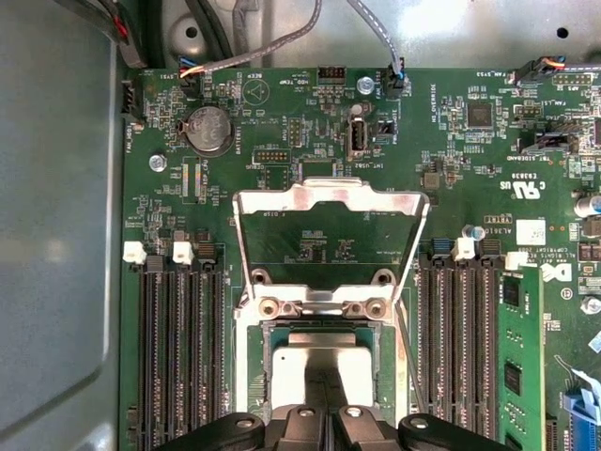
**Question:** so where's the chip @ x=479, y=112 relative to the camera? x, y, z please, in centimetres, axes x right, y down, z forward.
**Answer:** 8.1, -5.3, 16.8

